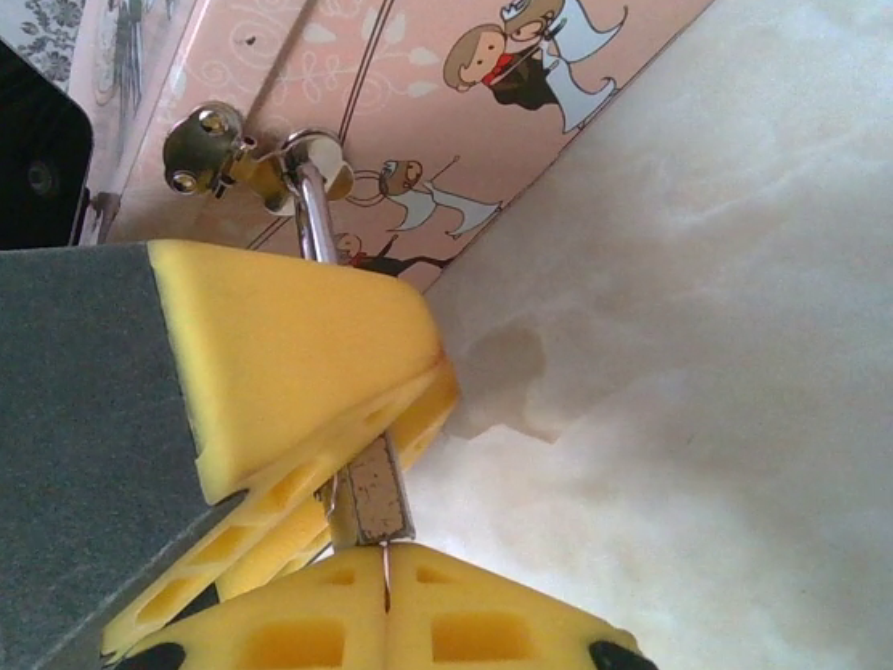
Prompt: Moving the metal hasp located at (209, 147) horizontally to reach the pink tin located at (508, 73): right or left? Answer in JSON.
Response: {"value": "right"}

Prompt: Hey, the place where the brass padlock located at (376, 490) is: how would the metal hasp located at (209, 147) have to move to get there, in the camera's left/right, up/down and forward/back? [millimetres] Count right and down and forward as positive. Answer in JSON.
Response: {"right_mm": 31, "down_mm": 58, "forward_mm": -25}

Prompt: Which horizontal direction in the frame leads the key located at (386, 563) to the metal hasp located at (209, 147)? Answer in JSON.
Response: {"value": "left"}

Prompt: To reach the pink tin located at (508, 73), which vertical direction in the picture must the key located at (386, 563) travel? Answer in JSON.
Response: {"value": "up"}

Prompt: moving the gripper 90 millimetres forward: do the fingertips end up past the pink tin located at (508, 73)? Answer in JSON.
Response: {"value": true}

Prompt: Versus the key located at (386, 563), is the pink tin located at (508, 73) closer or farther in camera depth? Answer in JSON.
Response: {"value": "farther"}

